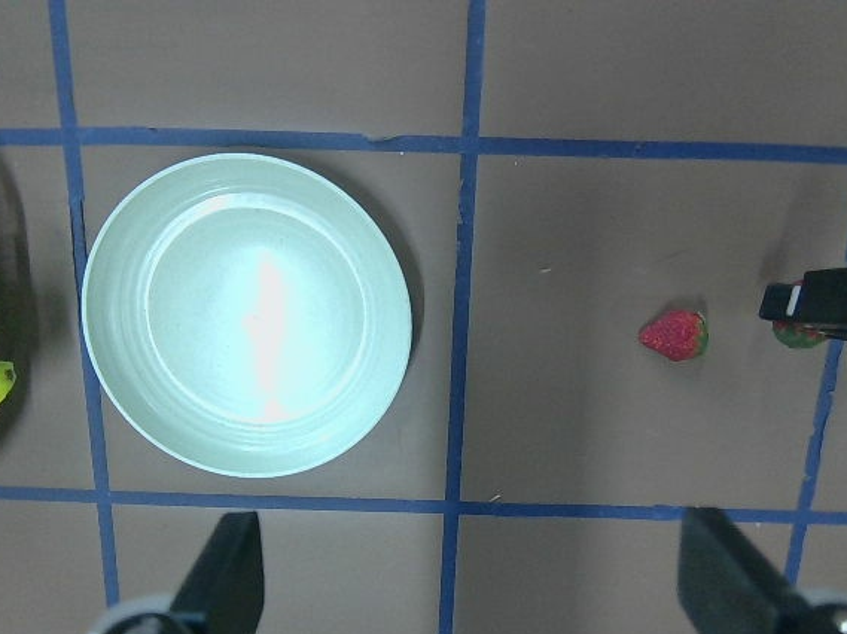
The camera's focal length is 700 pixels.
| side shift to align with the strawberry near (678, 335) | right 0.14 meters |
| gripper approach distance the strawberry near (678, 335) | 0.26 meters |
